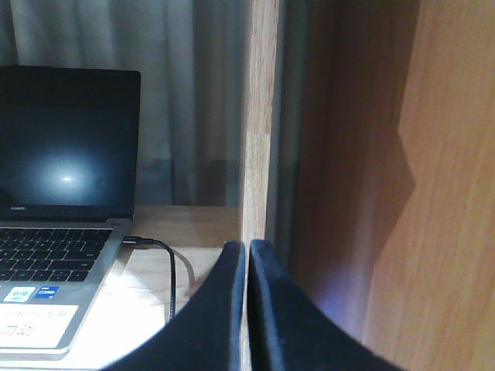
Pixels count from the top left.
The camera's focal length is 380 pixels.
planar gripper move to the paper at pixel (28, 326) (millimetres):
189 to the left, 177 down
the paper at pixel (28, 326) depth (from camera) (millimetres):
340
